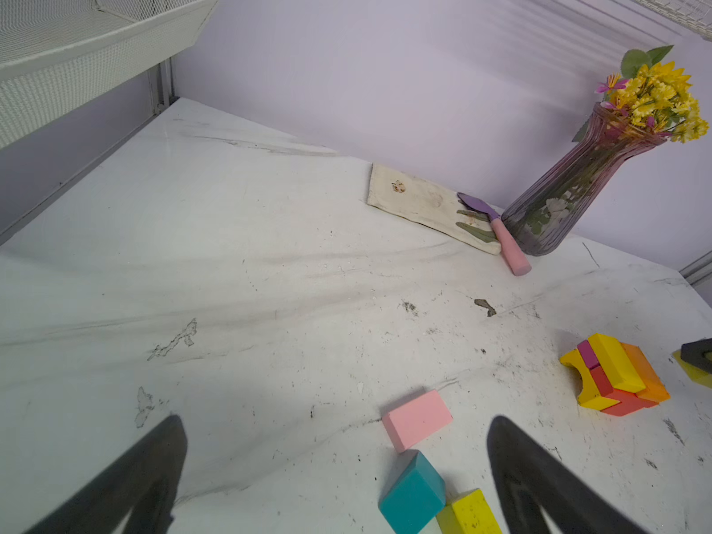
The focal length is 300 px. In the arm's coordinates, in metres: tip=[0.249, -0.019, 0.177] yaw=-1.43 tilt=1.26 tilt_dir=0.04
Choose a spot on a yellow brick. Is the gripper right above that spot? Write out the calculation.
Yellow brick: pixel (616, 364)
Going straight down, the gripper lands at: (269, 519)
Offset right in the image ≈ 0.349 m
Offset up in the image ≈ 0.123 m
Image right, in the arm's axes = (cos(yaw), sin(yaw)) = (cos(-1.43), sin(-1.43)) = (0.140, -0.990)
Image up, in the arm's axes = (-sin(yaw), cos(yaw)) = (0.990, 0.140)
Move = offset right * image right + offset up * image up = 0.349 * (0.140, -0.990) + 0.123 * (0.990, 0.140) = (0.171, -0.328) m
New position = tip + move = (0.249, -0.019) + (0.171, -0.328) = (0.420, -0.347) m
Length of the move = sqrt(0.171^2 + (-0.328)^2) = 0.370 m
Lined up (within 0.02 m)? 0.370 >= 0.02, so no
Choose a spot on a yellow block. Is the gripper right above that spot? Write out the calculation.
Yellow block: pixel (467, 516)
Going straight down, the gripper lands at: (269, 519)
Offset right in the image ≈ 0.139 m
Offset up in the image ≈ 0.000 m
Image right, in the arm's axes = (cos(yaw), sin(yaw)) = (cos(-1.43), sin(-1.43)) = (0.140, -0.990)
Image up, in the arm's axes = (-sin(yaw), cos(yaw)) = (0.990, 0.140)
Move = offset right * image right + offset up * image up = 0.139 * (0.140, -0.990) + 0.000 * (0.990, 0.140) = (0.019, -0.138) m
New position = tip + move = (0.249, -0.019) + (0.019, -0.138) = (0.268, -0.157) m
Length of the move = sqrt(0.019^2 + (-0.138)^2) = 0.139 m
Lined up (within 0.02 m)? 0.139 >= 0.02, so no
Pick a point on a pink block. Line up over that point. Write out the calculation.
Pink block: pixel (423, 416)
Going straight down, the gripper lands at: (269, 519)
Offset right in the image ≈ 0.126 m
Offset up in the image ≈ 0.068 m
Image right, in the arm's axes = (cos(yaw), sin(yaw)) = (cos(-1.43), sin(-1.43)) = (0.140, -0.990)
Image up, in the arm's axes = (-sin(yaw), cos(yaw)) = (0.990, 0.140)
Move = offset right * image right + offset up * image up = 0.126 * (0.140, -0.990) + 0.068 * (0.990, 0.140) = (0.085, -0.115) m
New position = tip + move = (0.249, -0.019) + (0.085, -0.115) = (0.334, -0.134) m
Length of the move = sqrt(0.085^2 + (-0.115)^2) = 0.143 m
Lined up to begin with (within 0.02 m)? 0.143 >= 0.02, so no
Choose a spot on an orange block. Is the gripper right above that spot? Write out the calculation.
Orange block: pixel (654, 392)
Going straight down, the gripper lands at: (269, 519)
Offset right in the image ≈ 0.383 m
Offset up in the image ≈ 0.098 m
Image right, in the arm's axes = (cos(yaw), sin(yaw)) = (cos(-1.43), sin(-1.43)) = (0.140, -0.990)
Image up, in the arm's axes = (-sin(yaw), cos(yaw)) = (0.990, 0.140)
Move = offset right * image right + offset up * image up = 0.383 * (0.140, -0.990) + 0.098 * (0.990, 0.140) = (0.151, -0.365) m
New position = tip + move = (0.249, -0.019) + (0.151, -0.365) = (0.400, -0.384) m
Length of the move = sqrt(0.151^2 + (-0.365)^2) = 0.395 m
Lined up (within 0.02 m)? 0.395 >= 0.02, so no
